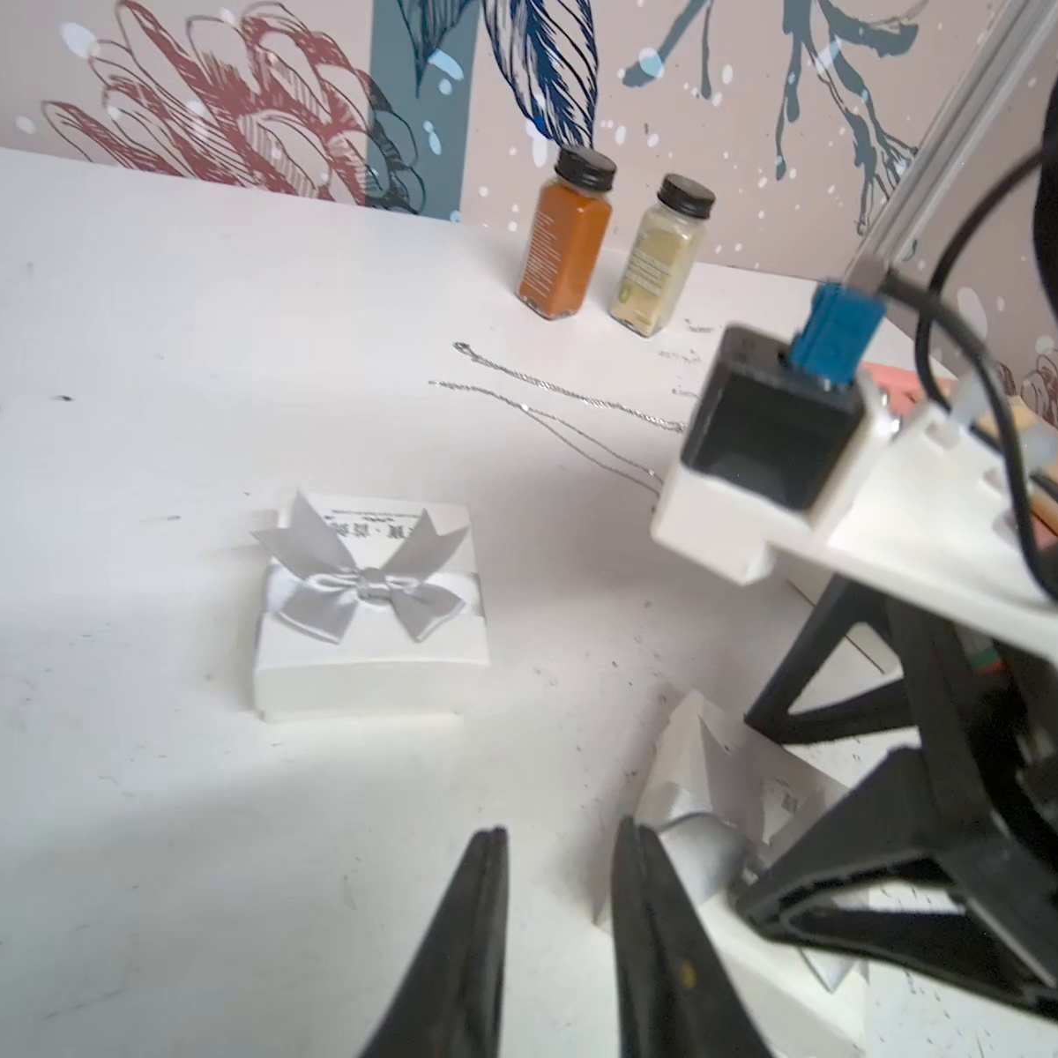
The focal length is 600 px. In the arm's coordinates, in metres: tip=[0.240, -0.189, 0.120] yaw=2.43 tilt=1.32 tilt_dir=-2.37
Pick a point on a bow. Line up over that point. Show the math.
Bow: pixel (371, 583)
Where the gripper would land: (437, 1014)
Error right in the image ~ -0.046 m
Error up in the image ~ 0.102 m
Image right, in the arm's axes = (cos(yaw), sin(yaw)) = (cos(2.43), sin(2.43)) = (-0.757, 0.653)
Image up, in the arm's axes = (-sin(yaw), cos(yaw)) = (-0.653, -0.757)
Move = error right * image right + error up * image up = -0.046 * (-0.757, 0.653) + 0.102 * (-0.653, -0.757) = (-0.032, -0.107) m
Target = tip + move = (0.240, -0.189) + (-0.032, -0.107) = (0.208, -0.296) m
Length of the move = sqrt((-0.032)**2 + (-0.107)**2) = 0.112 m
Lined up before the move (within 0.02 m)? 0.112 >= 0.02, so no
